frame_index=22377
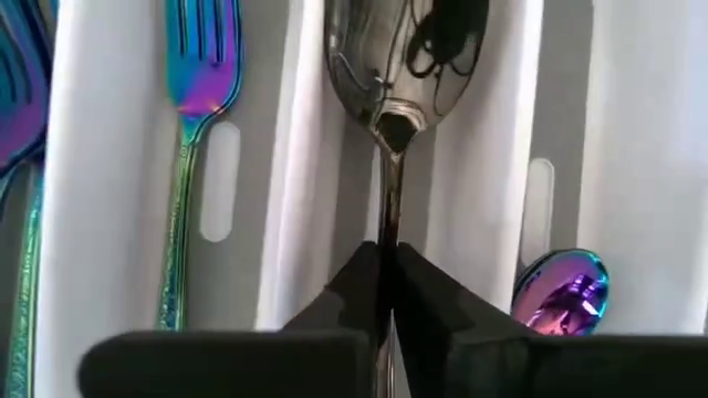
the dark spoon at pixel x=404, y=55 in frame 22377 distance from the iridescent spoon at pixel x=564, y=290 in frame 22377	86 millimetres
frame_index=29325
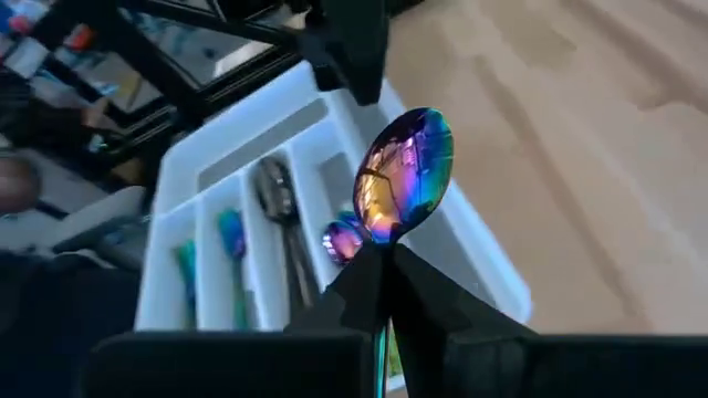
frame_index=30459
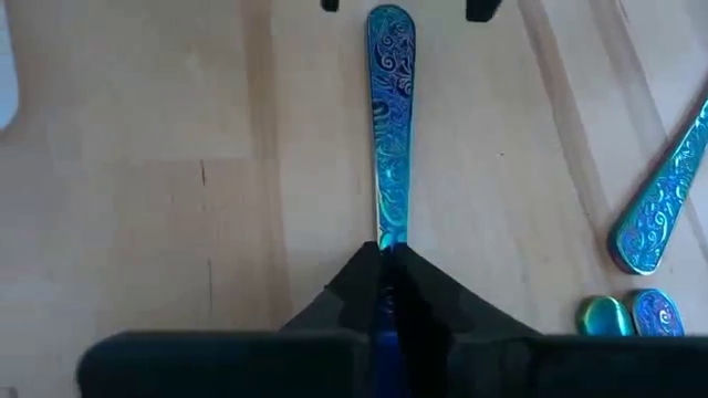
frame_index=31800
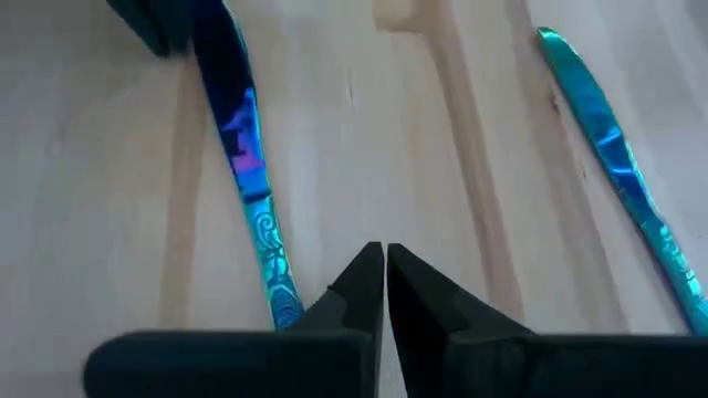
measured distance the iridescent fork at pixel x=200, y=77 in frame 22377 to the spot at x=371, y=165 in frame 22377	65 millimetres
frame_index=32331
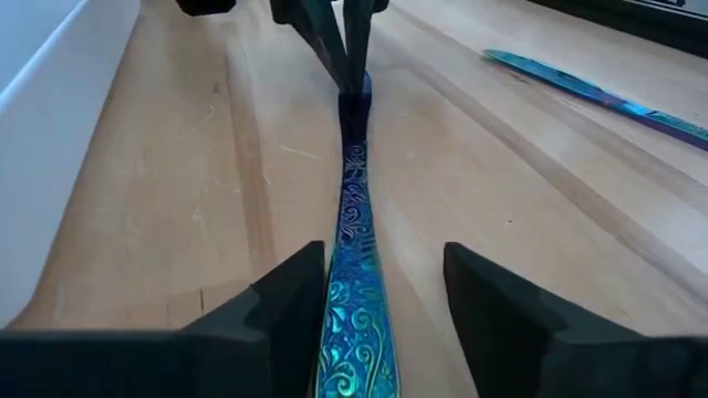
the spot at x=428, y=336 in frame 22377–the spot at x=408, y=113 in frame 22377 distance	59 millimetres
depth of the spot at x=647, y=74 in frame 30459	145 millimetres
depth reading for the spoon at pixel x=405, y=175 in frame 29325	100 millimetres
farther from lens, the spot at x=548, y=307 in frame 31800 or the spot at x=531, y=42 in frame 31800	The spot at x=531, y=42 in frame 31800
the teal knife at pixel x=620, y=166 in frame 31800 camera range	159 millimetres
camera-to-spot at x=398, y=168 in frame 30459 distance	109 millimetres
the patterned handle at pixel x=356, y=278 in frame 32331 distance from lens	93 millimetres
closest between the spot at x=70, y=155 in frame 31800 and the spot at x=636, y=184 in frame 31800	The spot at x=70, y=155 in frame 31800
